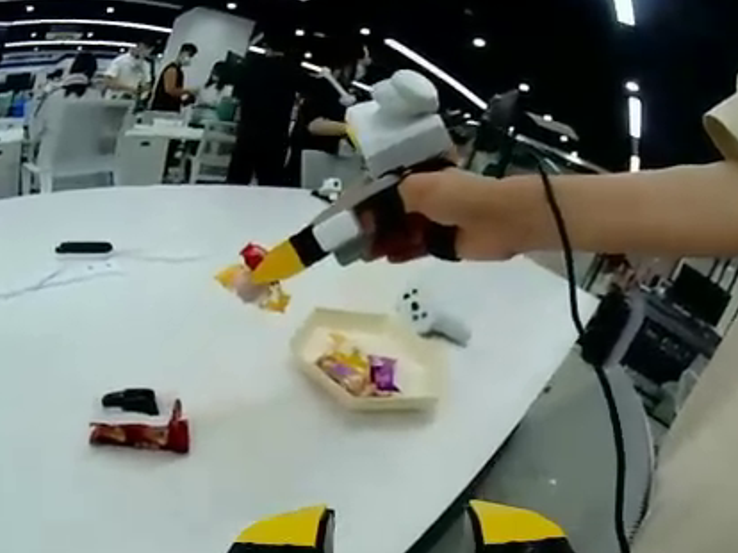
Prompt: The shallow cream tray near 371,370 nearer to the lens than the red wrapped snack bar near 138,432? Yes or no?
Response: no

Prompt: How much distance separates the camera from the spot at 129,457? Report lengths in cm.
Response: 25.6

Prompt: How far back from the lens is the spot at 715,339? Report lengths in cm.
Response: 215.8

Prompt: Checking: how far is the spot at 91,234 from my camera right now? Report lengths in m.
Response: 0.628

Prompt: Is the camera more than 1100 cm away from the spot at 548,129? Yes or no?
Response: no

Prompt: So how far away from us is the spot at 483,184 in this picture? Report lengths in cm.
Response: 26.6

